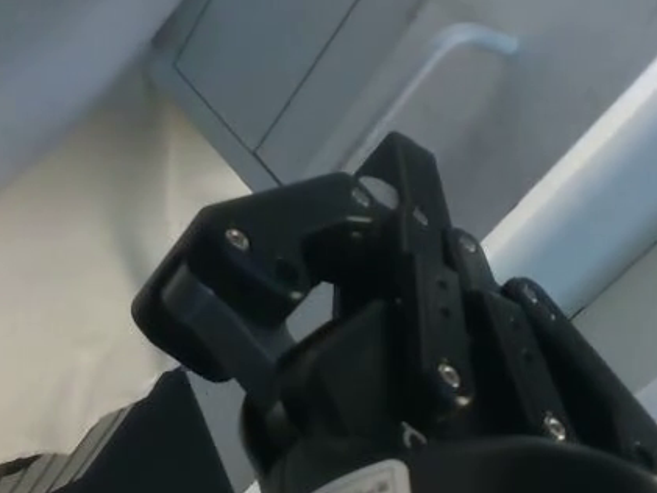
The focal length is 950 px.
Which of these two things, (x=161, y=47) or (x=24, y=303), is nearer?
(x=161, y=47)

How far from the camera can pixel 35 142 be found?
1.711 feet

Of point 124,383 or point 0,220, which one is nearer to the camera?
point 0,220

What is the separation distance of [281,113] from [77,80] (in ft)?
0.367

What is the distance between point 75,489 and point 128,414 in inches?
5.67

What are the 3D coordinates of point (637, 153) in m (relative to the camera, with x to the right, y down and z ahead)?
(0.133, -0.040, 0.427)

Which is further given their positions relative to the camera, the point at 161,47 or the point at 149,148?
the point at 149,148

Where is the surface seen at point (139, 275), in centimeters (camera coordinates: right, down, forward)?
(-16.1, 2.4, 80.2)

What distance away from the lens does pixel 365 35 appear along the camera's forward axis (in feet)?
1.604

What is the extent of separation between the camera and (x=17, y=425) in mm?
881

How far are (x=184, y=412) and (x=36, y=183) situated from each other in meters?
0.622

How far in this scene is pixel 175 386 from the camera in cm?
114.7

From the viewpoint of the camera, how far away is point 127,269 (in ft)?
2.563

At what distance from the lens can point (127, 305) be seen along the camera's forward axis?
0.842 meters

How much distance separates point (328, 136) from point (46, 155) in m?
0.185

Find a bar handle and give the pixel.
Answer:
(440, 58)

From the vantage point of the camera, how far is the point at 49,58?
49.9 cm

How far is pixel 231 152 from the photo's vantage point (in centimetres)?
55.4
